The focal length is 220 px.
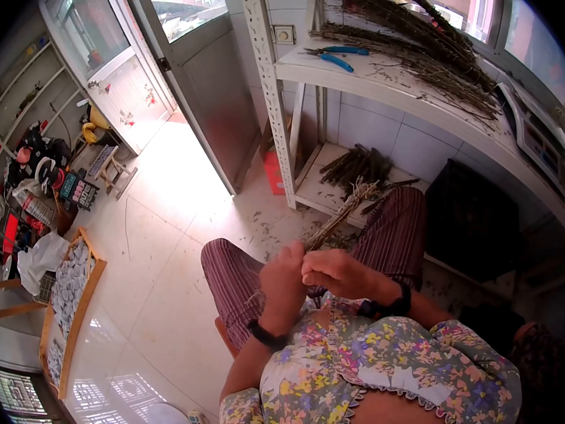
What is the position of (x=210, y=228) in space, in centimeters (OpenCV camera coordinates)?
(-42.7, 9.2, 123.7)

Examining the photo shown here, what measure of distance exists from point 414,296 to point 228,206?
1.131m

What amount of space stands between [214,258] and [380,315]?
455 mm

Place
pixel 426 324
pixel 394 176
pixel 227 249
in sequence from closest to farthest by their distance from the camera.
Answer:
pixel 426 324 < pixel 227 249 < pixel 394 176

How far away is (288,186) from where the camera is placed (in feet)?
3.331

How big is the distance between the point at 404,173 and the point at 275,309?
3.606 ft

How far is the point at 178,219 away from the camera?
1289 millimetres

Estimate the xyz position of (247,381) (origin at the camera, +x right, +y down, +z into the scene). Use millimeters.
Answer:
(-56, 275, 271)

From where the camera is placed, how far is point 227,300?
19.85 inches

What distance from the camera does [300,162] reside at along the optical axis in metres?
1.217

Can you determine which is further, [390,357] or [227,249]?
[227,249]

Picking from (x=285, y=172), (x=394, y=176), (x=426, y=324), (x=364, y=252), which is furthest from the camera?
(x=394, y=176)

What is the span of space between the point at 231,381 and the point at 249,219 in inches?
39.10

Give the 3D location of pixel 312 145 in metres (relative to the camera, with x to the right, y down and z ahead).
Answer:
(0.175, -0.393, 1.226)

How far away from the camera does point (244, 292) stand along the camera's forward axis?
1.668 feet

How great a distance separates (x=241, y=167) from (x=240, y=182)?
93mm

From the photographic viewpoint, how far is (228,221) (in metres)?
1.237

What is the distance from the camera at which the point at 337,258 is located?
0.295 meters

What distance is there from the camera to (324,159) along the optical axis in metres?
1.140

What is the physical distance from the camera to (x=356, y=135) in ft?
3.524

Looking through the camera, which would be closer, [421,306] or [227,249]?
[421,306]

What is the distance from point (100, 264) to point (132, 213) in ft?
1.588

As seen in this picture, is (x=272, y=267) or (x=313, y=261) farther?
(x=272, y=267)
